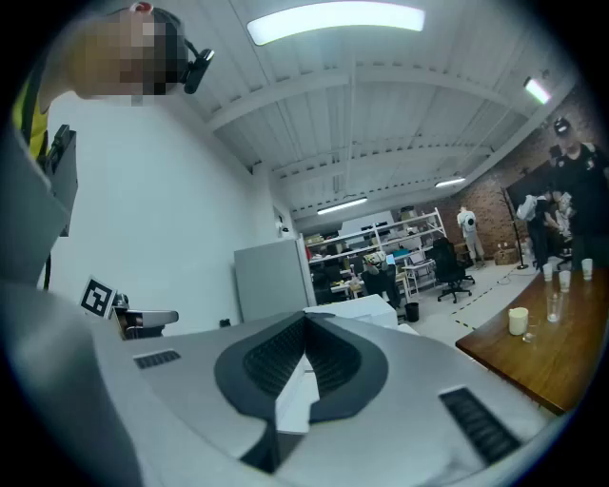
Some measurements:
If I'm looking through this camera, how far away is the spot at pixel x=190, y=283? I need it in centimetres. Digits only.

70.0

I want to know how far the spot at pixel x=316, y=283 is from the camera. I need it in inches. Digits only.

101.8

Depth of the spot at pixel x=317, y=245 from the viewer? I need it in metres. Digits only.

3.874

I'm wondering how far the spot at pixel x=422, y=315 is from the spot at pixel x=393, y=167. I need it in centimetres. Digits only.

294.6

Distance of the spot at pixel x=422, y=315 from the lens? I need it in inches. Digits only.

73.7

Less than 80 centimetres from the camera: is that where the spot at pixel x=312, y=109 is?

No

